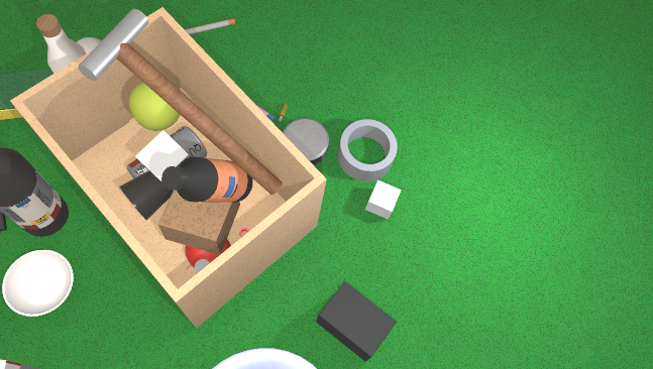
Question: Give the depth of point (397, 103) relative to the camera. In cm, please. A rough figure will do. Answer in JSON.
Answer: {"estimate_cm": 117}

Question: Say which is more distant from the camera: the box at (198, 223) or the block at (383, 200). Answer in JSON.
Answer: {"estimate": "block"}

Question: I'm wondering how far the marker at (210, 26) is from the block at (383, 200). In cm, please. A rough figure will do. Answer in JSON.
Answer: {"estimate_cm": 49}

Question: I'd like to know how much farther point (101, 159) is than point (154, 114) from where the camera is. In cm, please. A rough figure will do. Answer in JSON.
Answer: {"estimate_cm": 17}

